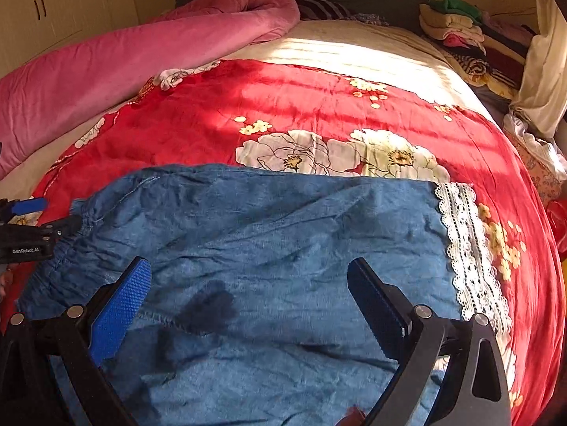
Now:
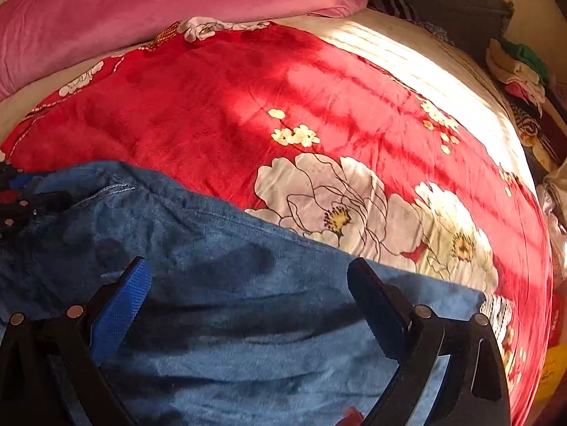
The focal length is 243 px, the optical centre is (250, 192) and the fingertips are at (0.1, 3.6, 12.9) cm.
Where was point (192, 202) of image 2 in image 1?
[199, 169]
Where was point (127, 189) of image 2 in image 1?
[155, 178]
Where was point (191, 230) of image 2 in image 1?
[203, 182]
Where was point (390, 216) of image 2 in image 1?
[331, 152]
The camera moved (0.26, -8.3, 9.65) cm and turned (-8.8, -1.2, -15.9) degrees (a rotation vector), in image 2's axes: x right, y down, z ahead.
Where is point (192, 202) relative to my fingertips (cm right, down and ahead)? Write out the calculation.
In image 1: (199, 169)
Lens distortion: small
Without the rotation = (199, 169) rotated by (8.8, 1.2, 15.9) degrees = (216, 118)
Parallax in y = 118 - 202 = -84 px
Pixels from centre = 118 - 192 = -74 px
Depth = (focal length · move down - pixels from centre · move ahead) / parallax = (243 · (-8.3) - (-74) · 9.65) / (-84) = (-2016.9 - (-714.1)) / (-84) = -1302.8 / (-84) = 15.5 cm
Right of the camera = (x - centre x) · depth / focal length = (192 - 250) · 15.5 / 243 = -3.7 cm
Down from the camera = (y - centre y) · depth / focal length = (202 - 192) · 15.5 / 243 = 0.6 cm
From the fingertips = (right, down, depth) - fingertips = (-3.7, 0.6, 15.5) - (0.1, 3.6, 12.9) = (-3.8, -3.0, 2.6) cm
Between the fingers? no
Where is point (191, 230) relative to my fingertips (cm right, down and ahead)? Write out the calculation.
In image 1: (203, 182)
Lens distortion: small
Without the rotation = (203, 182) rotated by (8.8, 1.2, 15.9) degrees = (217, 133)
Parallax in y = 133 - 230 = -97 px
Pixels from centre = 133 - 192 = -59 px
Depth = (focal length · move down - pixels from centre · move ahead) / parallax = (243 · (-8.3) - (-59) · 9.65) / (-97) = (-2016.9 - (-569.35)) / (-97) = -1447.55 / (-97) = 14.9 cm
Right of the camera = (x - centre x) · depth / focal length = (191 - 250) · 14.9 / 243 = -3.6 cm
Down from the camera = (y - centre y) · depth / focal length = (230 - 192) · 14.9 / 243 = 2.3 cm
From the fingertips = (right, down, depth) - fingertips = (-3.6, 2.3, 14.9) - (0.1, 3.6, 12.9) = (-3.7, -1.3, 2.0) cm
Between the fingers? no
